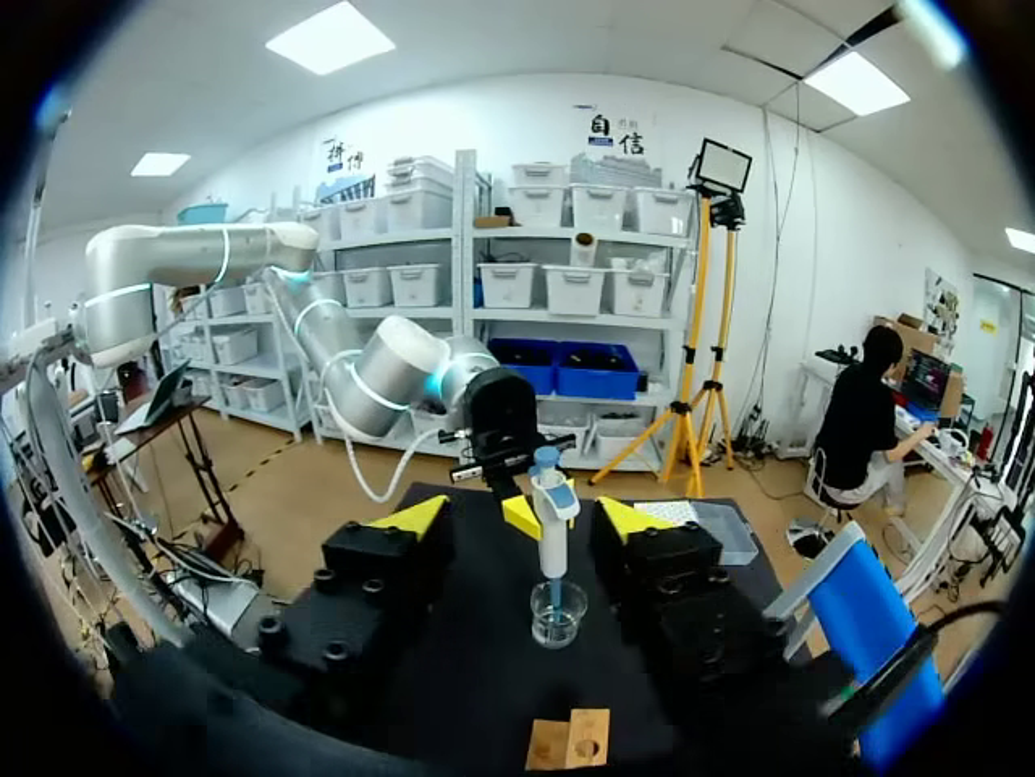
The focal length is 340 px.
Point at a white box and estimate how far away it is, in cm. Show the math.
Location: (505, 282)
Endpoints: (482, 286), (531, 286)
Span in the image = 531 - 482 = 49 px
Real span ≈ 24.6 cm
Depth = focal length · real span / span in the image = 340 · 24.6 / 49 = 170.7 cm
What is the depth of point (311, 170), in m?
2.037
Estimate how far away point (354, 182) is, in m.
2.036
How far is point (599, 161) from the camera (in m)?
1.809
